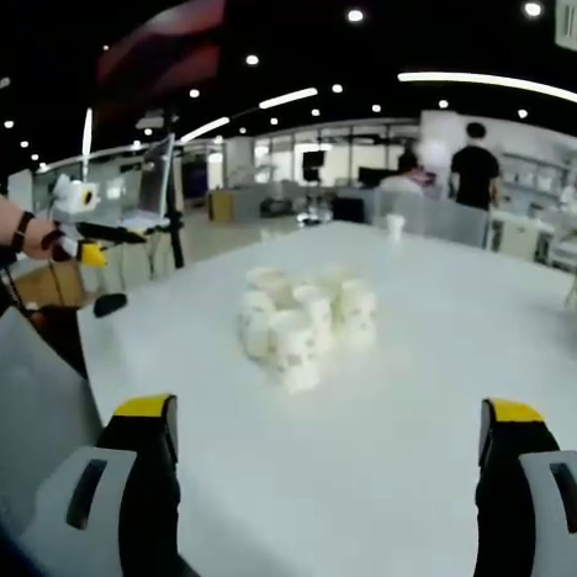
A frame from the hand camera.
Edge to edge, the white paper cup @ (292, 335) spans 0.051 meters.
